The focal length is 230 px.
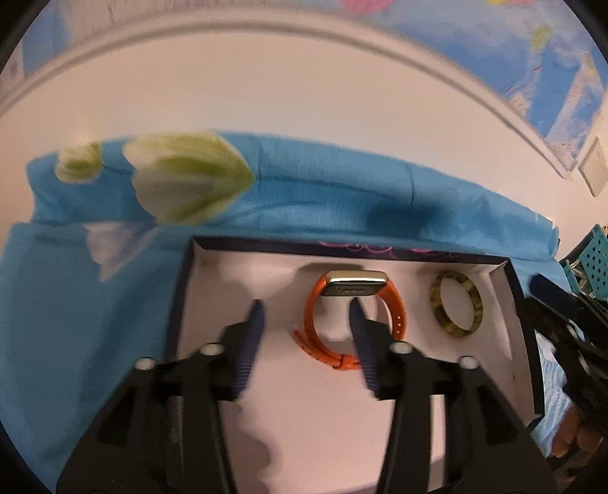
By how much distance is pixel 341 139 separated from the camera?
0.613 feet

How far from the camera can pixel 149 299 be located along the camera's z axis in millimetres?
123

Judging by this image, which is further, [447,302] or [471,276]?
[471,276]

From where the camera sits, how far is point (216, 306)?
13.4 centimetres

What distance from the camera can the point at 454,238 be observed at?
0.248 meters

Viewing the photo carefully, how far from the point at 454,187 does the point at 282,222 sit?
0.186 meters

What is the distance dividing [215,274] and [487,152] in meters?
0.294

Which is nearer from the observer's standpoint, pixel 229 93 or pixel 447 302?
pixel 229 93

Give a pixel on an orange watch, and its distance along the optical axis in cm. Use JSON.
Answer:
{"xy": [314, 334], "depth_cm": 12.3}

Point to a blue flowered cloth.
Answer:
(75, 323)

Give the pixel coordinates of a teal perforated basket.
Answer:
[592, 261]

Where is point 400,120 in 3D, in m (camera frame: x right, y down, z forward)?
(0.082, -0.108, 0.170)

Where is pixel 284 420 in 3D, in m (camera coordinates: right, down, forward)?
(-0.012, 0.099, 0.104)

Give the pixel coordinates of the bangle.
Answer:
(456, 330)

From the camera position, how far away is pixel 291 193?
19.8 cm

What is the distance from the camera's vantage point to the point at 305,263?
153mm

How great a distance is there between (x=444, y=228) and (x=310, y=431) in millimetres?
241

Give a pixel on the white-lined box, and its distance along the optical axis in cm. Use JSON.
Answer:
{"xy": [227, 289], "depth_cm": 14.2}

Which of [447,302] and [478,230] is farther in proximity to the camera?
[478,230]

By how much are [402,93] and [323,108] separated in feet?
0.223

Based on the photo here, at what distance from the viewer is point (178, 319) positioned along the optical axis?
4.18 inches

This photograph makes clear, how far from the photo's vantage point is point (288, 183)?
192mm
